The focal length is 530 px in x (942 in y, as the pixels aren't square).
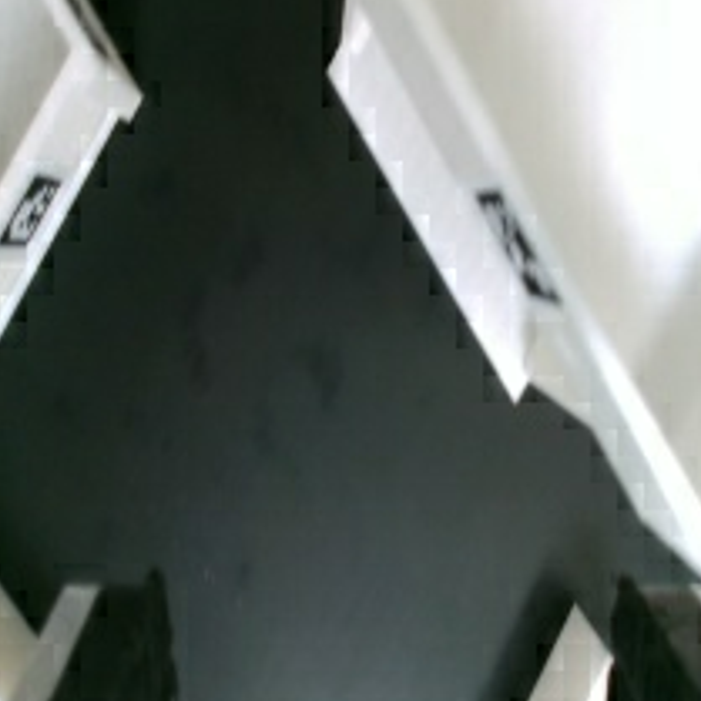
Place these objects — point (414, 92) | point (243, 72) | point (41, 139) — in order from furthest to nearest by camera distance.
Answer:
point (243, 72), point (41, 139), point (414, 92)

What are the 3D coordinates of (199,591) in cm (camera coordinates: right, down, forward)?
(-6.5, 5.9, 23.1)

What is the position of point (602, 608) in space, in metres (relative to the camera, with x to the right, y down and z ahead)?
(0.114, 0.066, 0.241)

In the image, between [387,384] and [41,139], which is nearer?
[41,139]

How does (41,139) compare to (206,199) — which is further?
(206,199)

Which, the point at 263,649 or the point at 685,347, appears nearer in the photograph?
the point at 685,347

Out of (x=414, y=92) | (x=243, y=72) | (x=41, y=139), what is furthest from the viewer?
(x=243, y=72)

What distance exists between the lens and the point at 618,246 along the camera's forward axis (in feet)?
0.430

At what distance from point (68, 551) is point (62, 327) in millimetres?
54

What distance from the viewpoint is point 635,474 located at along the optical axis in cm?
12.3

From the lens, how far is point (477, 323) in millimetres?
229

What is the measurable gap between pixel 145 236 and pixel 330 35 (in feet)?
0.293

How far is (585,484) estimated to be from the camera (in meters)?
0.238

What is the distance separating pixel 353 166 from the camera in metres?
0.223

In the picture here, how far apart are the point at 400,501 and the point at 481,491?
3.6 cm

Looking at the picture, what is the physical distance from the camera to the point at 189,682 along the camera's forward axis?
0.234m

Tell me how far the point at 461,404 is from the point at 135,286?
14.1cm

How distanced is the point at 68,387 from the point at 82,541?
0.037 m

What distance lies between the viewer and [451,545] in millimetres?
236

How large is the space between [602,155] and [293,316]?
0.130 metres

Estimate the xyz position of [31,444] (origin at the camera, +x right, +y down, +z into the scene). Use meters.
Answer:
(-0.133, 0.022, 0.223)

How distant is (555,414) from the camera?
0.235 meters

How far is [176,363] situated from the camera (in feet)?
0.734
